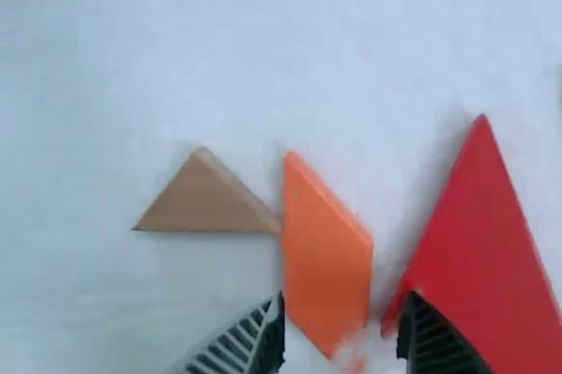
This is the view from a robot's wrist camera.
Prompt: open gripper how much for the orange parallelogram at x=325, y=256 in inches?
Response: 1.1 inches

Prompt: Longest side of the orange parallelogram at x=325, y=256 — how long in inches?
Response: 2.3 inches

Prompt: Now find how far the tan triangle at x=203, y=199 is from the orange parallelogram at x=325, y=256. Give it in inches.
Response: 1.7 inches

